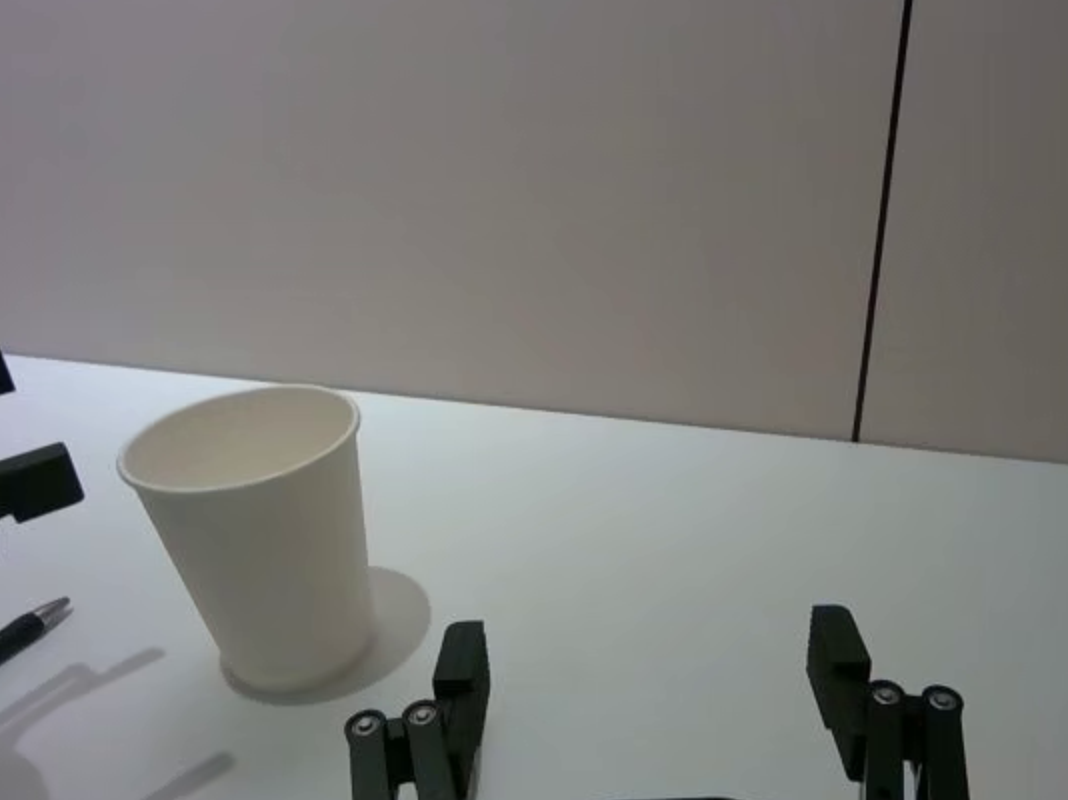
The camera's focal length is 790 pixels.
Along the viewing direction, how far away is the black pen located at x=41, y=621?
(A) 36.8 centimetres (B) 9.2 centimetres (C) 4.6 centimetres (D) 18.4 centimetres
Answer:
(A) 36.8 centimetres
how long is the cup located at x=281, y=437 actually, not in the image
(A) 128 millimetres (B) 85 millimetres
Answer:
(A) 128 millimetres
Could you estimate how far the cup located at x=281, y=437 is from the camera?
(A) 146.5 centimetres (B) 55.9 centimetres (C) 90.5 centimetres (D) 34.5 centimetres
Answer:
(D) 34.5 centimetres
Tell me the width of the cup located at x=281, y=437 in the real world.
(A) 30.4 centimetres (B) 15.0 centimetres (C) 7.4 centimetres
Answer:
(C) 7.4 centimetres
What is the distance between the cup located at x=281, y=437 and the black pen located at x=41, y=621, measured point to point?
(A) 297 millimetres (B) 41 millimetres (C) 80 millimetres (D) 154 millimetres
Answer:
(D) 154 millimetres
